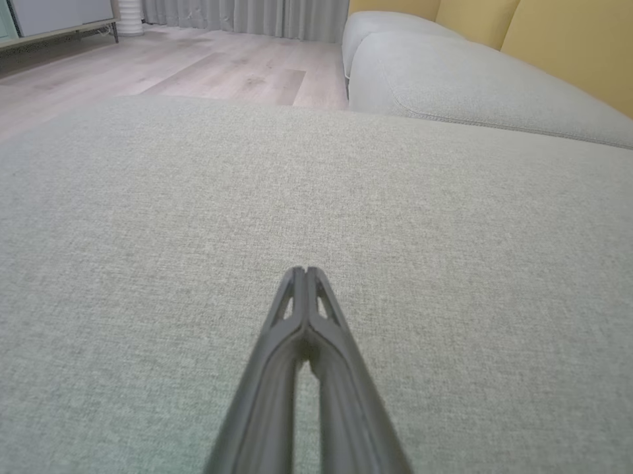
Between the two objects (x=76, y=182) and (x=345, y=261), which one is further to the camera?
(x=76, y=182)

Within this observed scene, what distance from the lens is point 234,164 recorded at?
248 mm

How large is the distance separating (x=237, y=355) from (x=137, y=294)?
2.38 inches

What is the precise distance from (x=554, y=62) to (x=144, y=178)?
51.59 inches

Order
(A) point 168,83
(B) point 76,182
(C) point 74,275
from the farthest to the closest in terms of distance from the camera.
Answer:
(A) point 168,83 > (B) point 76,182 > (C) point 74,275

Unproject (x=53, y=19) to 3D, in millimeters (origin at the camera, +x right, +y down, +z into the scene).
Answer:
(-1502, -1254, 1749)

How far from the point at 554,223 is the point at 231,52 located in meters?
2.701

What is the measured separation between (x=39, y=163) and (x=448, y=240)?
1.005 feet

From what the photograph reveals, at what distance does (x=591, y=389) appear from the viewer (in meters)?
0.140

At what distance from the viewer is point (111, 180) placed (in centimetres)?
22.3

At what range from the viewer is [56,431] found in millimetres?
109

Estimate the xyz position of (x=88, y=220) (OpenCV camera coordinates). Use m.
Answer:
(-0.138, -0.010, 0.188)

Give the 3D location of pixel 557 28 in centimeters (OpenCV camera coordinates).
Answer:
(77.4, -67.2, 104.7)

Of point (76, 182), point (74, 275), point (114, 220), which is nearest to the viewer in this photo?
point (74, 275)

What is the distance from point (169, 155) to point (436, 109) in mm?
495

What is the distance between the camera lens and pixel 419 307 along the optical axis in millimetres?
162

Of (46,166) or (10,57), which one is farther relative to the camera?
(10,57)

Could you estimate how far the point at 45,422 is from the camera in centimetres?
11.0

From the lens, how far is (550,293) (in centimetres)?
17.6

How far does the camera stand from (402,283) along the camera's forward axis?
0.562 feet

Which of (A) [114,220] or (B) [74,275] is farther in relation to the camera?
(A) [114,220]

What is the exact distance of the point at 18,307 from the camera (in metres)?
0.141

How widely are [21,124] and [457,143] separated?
1521 millimetres
